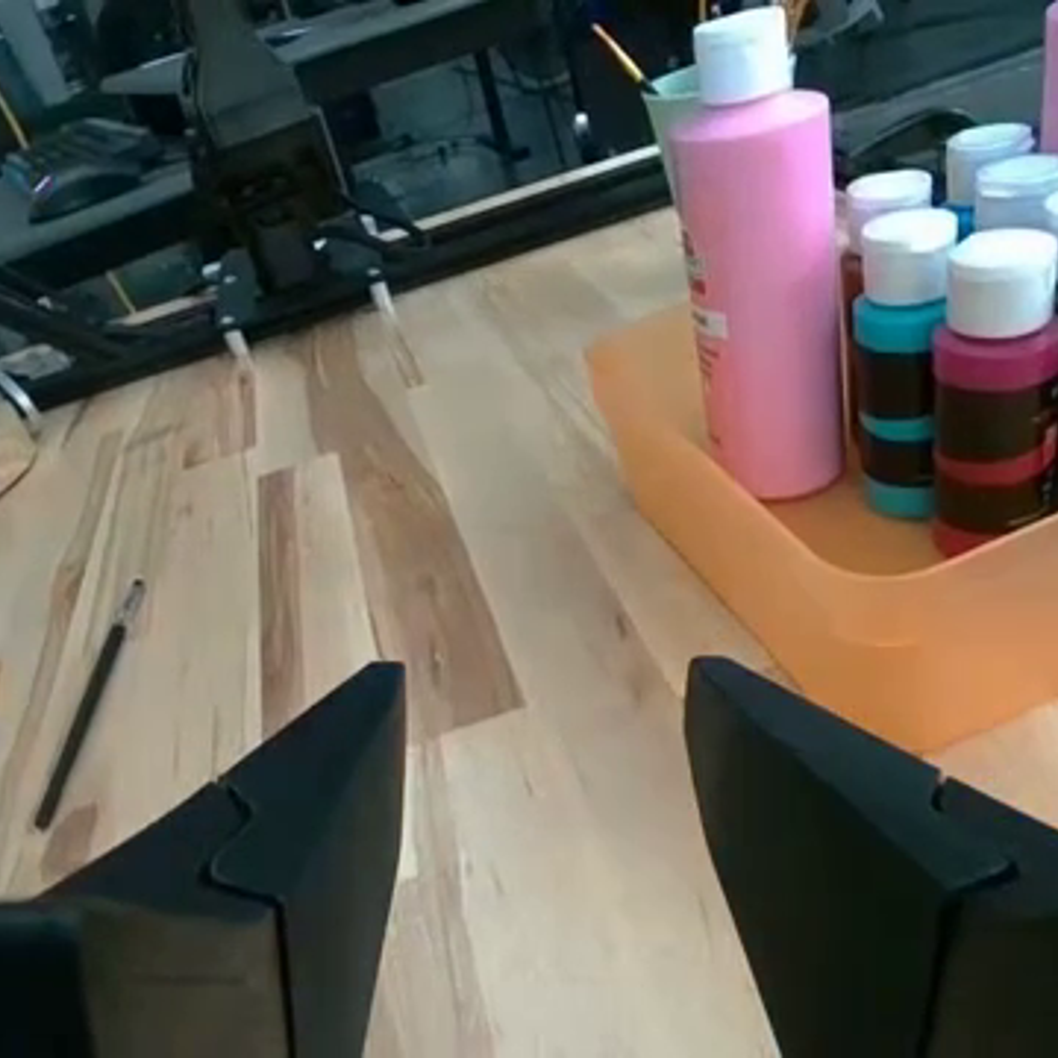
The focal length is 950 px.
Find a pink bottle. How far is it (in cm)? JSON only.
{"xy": [756, 271], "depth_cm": 31.0}
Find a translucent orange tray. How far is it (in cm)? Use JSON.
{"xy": [1041, 601], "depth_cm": 22.6}
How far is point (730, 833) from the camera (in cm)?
9.2
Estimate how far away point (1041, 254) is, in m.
0.252
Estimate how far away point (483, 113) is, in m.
4.174
